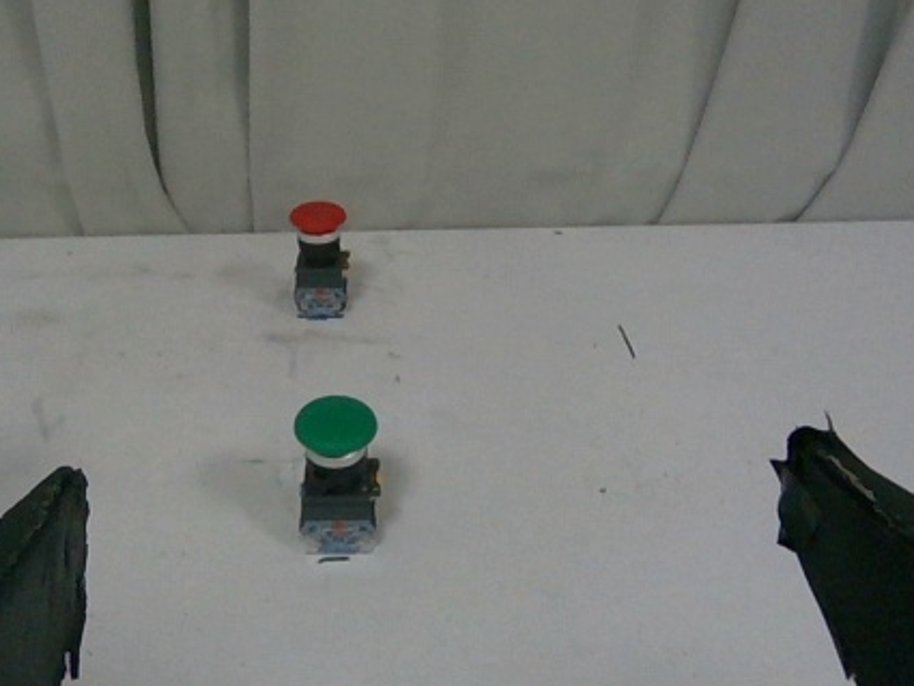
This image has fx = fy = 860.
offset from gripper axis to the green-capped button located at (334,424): 1 centimetre to the left, 18 centimetres down
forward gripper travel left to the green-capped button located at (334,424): 23 centimetres
